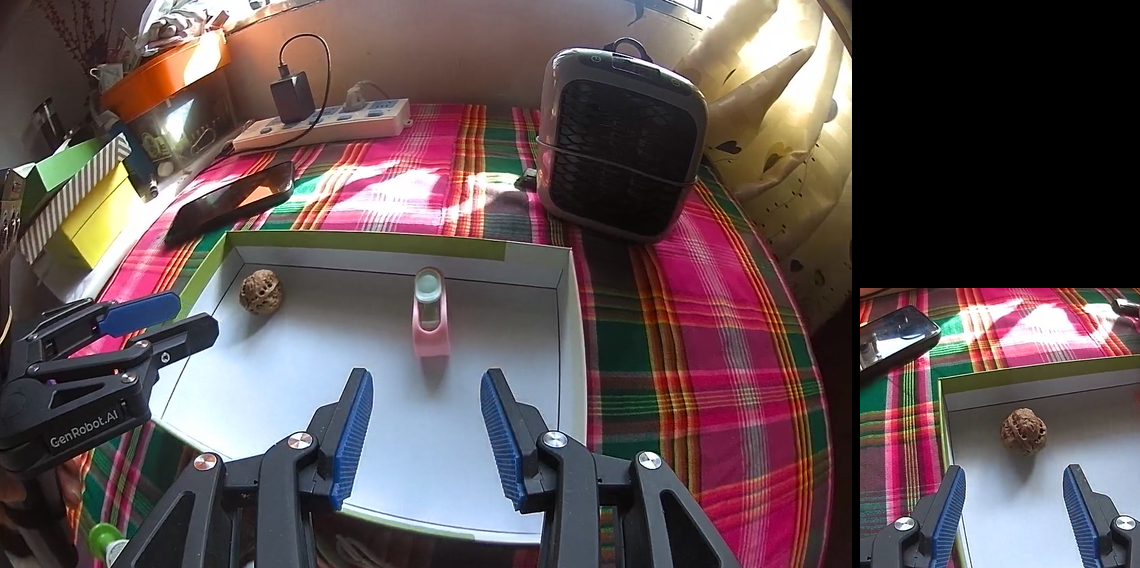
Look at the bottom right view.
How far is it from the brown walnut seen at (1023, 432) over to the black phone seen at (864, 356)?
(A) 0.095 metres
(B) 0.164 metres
B
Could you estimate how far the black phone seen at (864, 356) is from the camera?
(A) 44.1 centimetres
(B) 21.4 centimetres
B
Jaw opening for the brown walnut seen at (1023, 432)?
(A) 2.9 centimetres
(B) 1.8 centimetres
A
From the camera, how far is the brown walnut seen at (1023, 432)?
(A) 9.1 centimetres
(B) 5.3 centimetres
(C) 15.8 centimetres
C
